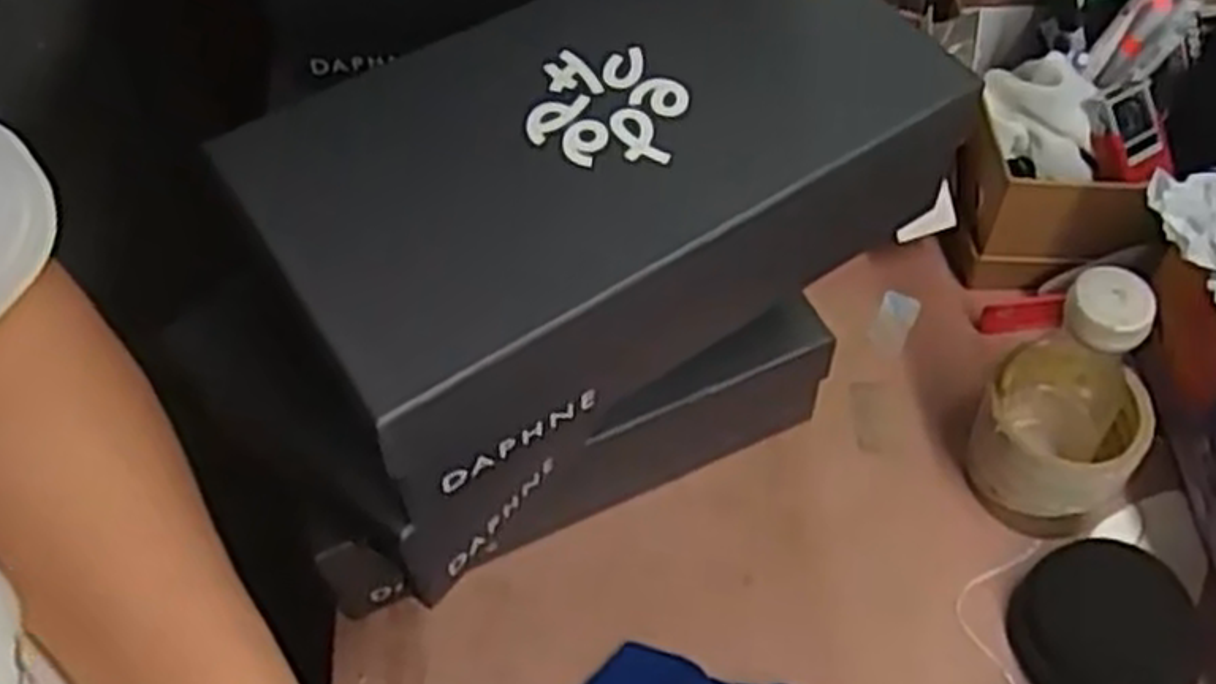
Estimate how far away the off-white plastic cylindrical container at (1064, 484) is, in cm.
66.2
